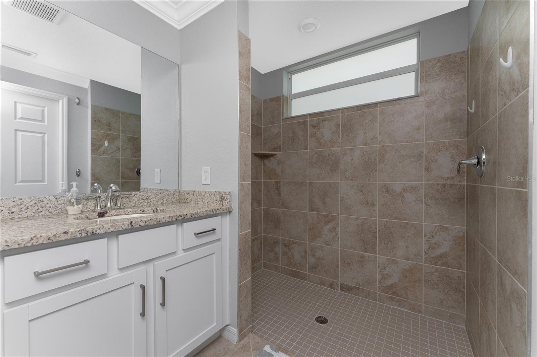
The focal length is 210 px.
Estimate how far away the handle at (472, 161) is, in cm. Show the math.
Endpoints: (481, 145), (481, 177)
Real span ≈ 18.8 cm
Span in the image = 177 − 145 = 32 px
Depth = focal length × real span / span in the image = 210 × 18.8 / 32 = 123.4 cm
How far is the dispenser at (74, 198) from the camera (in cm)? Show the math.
Endpoints: (74, 182), (74, 214)
Real span ≈ 16.9 cm
Span in the image = 214 − 182 = 32 px
Depth = focal length × real span / span in the image = 210 × 16.9 / 32 = 110.9 cm
